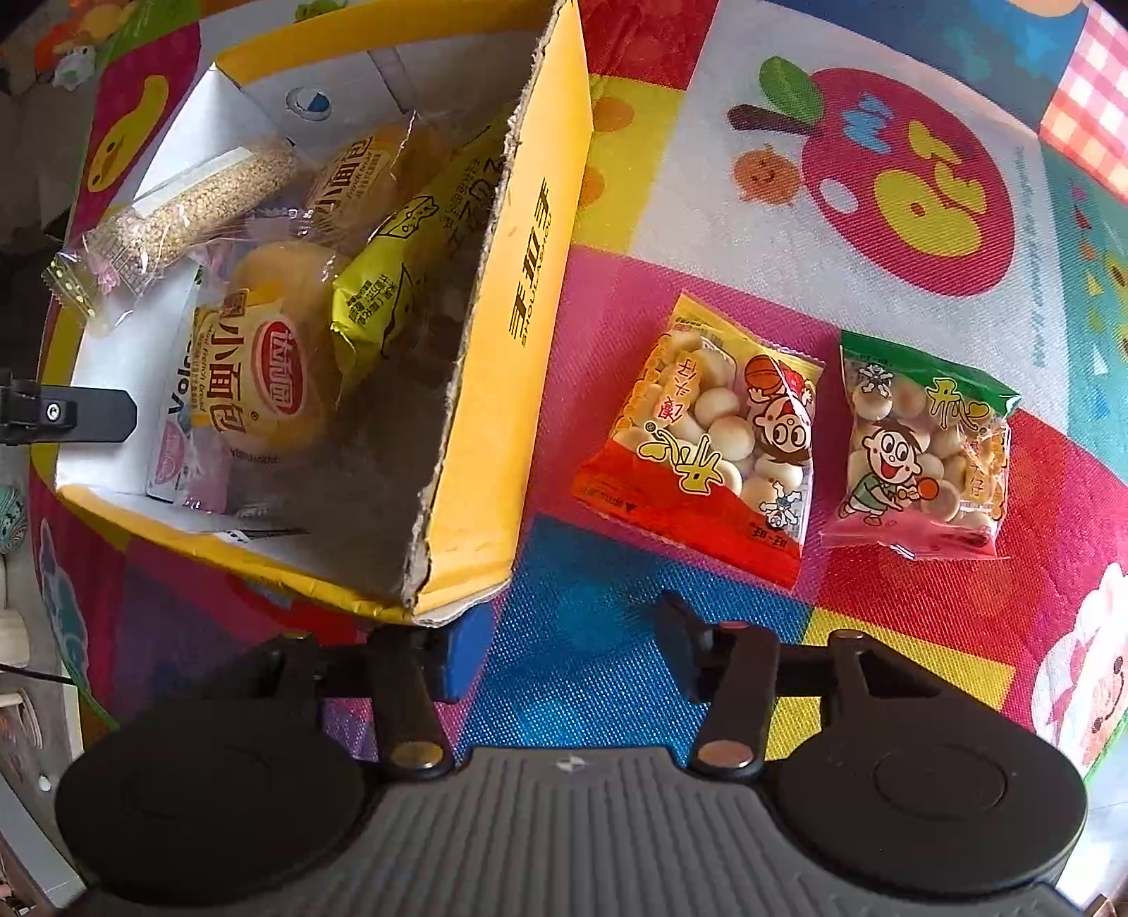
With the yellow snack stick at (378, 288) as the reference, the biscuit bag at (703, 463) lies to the right in the picture.
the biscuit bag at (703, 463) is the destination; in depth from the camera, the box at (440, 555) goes farther
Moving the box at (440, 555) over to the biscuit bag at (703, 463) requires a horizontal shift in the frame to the right.
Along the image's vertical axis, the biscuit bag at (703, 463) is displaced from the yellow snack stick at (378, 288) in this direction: down.
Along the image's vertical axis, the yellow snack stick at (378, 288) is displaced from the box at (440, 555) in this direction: up.
